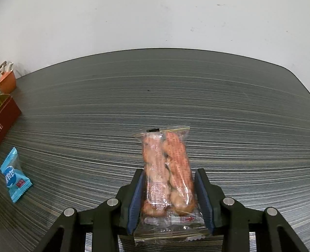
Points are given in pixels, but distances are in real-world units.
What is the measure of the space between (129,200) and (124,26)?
386mm

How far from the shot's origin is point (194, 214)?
0.085m

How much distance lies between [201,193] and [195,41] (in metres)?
0.357

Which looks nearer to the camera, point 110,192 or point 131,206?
point 131,206

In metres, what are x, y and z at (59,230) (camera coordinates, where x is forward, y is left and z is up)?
(0.049, 0.049, -0.050)

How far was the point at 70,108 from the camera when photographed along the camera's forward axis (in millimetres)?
213

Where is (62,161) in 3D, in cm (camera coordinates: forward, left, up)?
(14.9, 11.0, -3.9)

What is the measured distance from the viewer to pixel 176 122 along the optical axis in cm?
17.4

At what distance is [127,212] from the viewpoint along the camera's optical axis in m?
0.068

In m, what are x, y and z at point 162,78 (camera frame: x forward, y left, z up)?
(0.244, -0.011, 0.080)

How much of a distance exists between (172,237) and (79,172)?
11.1cm

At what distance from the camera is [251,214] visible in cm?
5.8

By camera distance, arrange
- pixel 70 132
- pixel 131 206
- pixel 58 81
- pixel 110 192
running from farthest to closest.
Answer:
pixel 58 81
pixel 70 132
pixel 110 192
pixel 131 206

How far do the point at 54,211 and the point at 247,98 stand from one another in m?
0.292

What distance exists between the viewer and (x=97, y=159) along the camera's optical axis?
0.149 m

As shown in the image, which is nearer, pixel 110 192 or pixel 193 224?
pixel 193 224

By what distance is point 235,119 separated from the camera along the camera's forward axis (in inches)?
6.75

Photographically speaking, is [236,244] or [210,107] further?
[210,107]

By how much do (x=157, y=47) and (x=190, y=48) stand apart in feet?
0.281

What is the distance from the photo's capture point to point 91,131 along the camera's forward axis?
0.176 m

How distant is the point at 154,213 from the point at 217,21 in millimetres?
388

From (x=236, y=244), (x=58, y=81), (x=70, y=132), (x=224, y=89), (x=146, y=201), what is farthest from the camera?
(x=58, y=81)

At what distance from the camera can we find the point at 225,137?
155 millimetres
